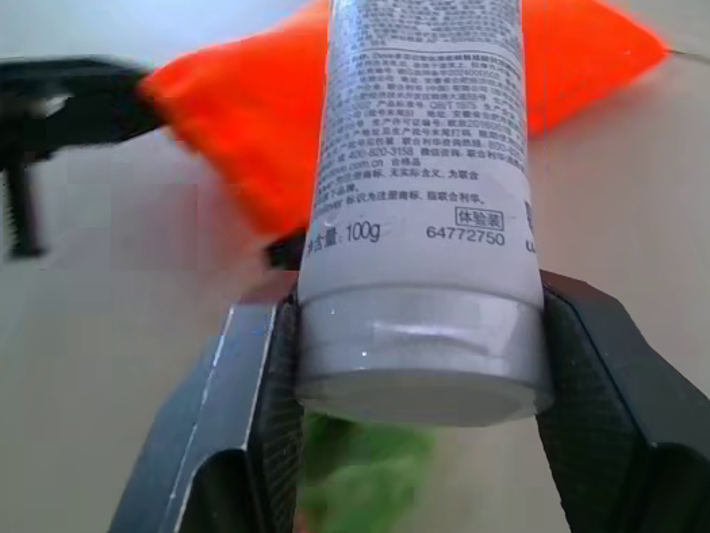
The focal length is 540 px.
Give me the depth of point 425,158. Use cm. roughly 8.4cm
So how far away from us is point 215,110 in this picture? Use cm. roughly 21.1cm
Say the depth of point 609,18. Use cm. roughly 23.1cm
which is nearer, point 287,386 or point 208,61 point 287,386
